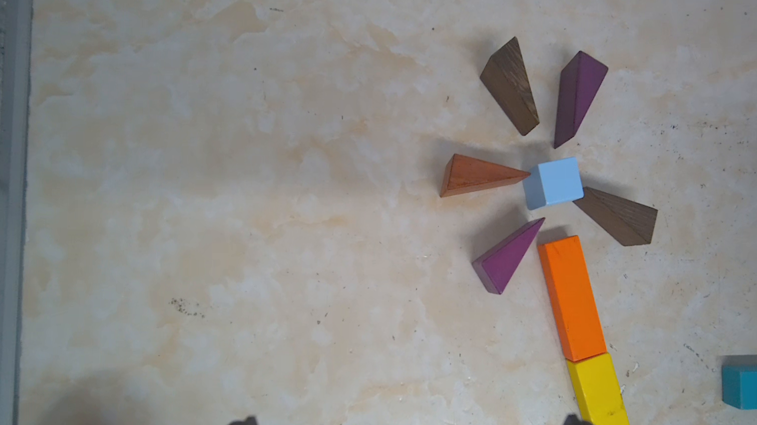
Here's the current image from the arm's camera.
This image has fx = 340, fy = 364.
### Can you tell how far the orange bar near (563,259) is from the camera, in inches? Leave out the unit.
10.3

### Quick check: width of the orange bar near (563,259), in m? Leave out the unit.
0.032

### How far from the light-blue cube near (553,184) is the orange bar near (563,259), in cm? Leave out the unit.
5.6

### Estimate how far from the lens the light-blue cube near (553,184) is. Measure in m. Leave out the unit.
0.246

